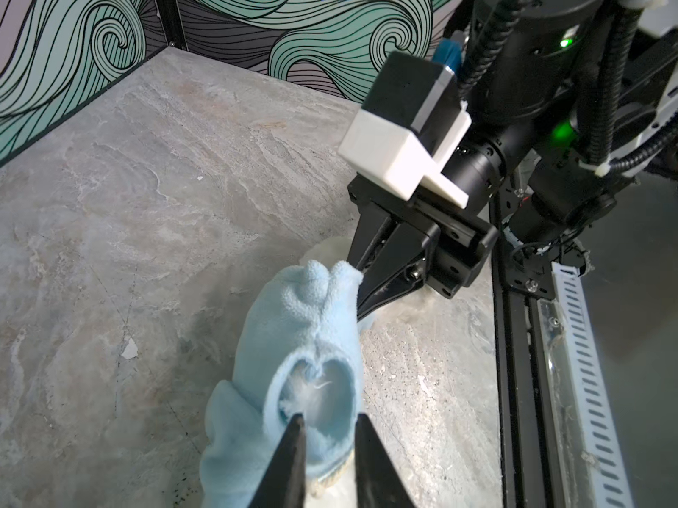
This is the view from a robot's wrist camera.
Estimate the distance from the camera to point (119,374).
Answer: 10.8in.
What's the 3D distance point (368,274) to point (119,374)?
Answer: 10.8in.
closer to camera: point (460,49) or point (92,57)?
Answer: Point (460,49).
in the picture how much farther away point (245,42) is than point (105,170)
Answer: 9.4in.
Relative to the camera, is point (368,274) nearer than point (519,382)? Return a boolean.
Answer: True
Estimate the real-world distance between point (460,49) and point (519,382).
Answer: 13.6in.
